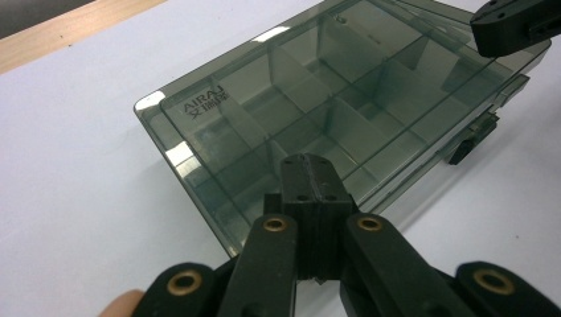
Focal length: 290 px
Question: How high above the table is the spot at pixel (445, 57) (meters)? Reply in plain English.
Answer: Its height is 0.032 m.

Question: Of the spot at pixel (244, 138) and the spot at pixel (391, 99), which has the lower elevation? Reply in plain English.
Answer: The spot at pixel (391, 99) is lower.

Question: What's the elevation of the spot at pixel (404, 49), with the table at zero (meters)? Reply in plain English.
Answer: It's 0.040 m up.

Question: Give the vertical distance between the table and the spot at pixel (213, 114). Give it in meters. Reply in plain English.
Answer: It's 0.040 m up.

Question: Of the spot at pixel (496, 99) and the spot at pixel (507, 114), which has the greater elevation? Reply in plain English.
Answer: It's the spot at pixel (496, 99).

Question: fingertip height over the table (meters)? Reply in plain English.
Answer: I'd estimate 0.071 m.

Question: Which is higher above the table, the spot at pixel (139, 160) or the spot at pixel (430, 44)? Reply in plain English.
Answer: It's the spot at pixel (430, 44).

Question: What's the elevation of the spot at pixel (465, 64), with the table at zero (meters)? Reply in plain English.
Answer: It's 0.034 m up.

